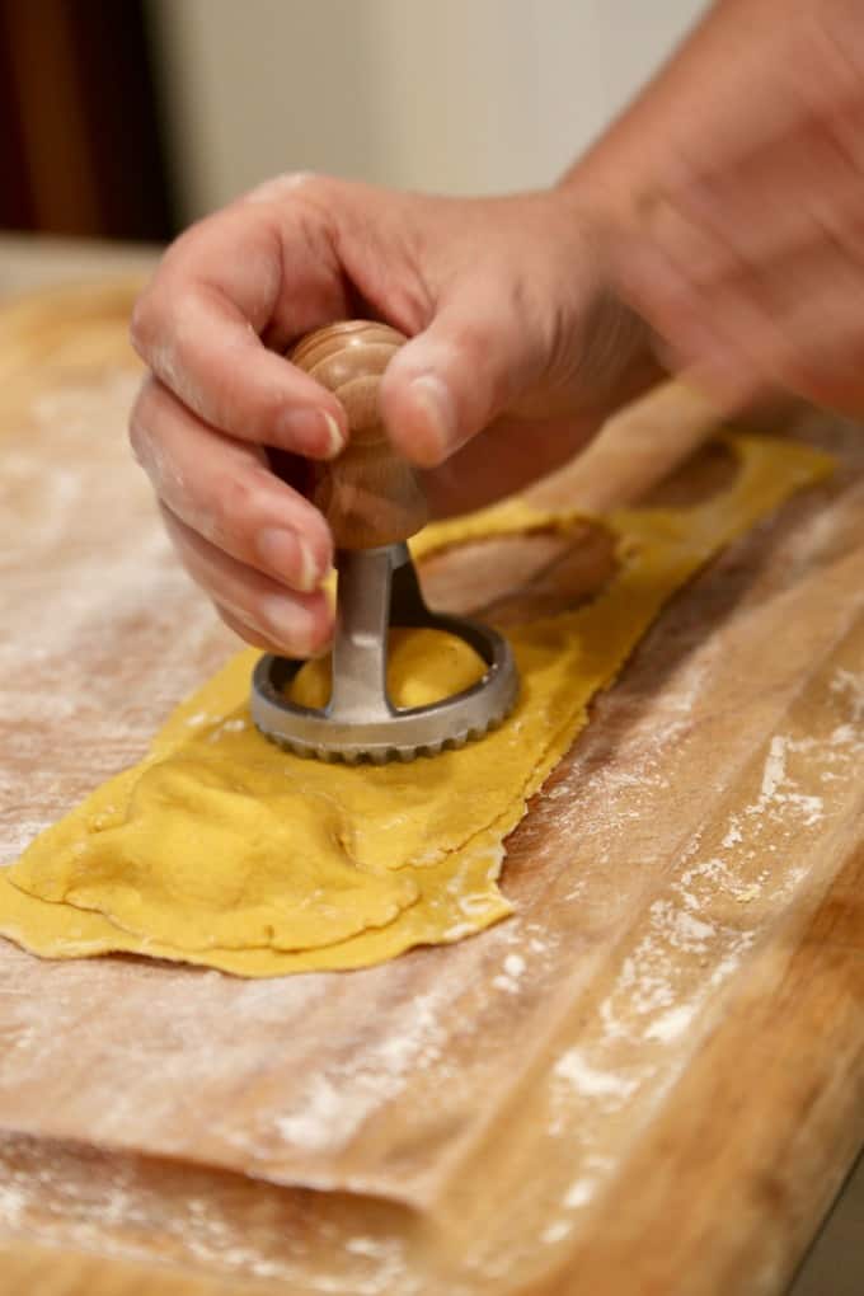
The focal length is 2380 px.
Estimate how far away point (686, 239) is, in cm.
50.1
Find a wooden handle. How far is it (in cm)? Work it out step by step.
Pixel: (369, 455)
Edges: (342, 323), (376, 545)
Apparent size = √((376 - 342)² + (545 - 323)²) = 225 px
Real size ≈ 5.0 cm
Depth = focal length · real size / apparent size = 2380 · 5.0 / 225 = 52.9 cm
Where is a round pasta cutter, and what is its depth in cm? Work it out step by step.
Pixel: (376, 588)
Edges: (352, 324), (388, 760)
Apparent size = √((388 - 352)² + (760 - 324)²) = 437 px
Real size ≈ 9.9 cm
Depth = focal length · real size / apparent size = 2380 · 9.9 / 437 = 53.9 cm
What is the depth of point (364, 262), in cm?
58.8
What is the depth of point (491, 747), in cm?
54.2
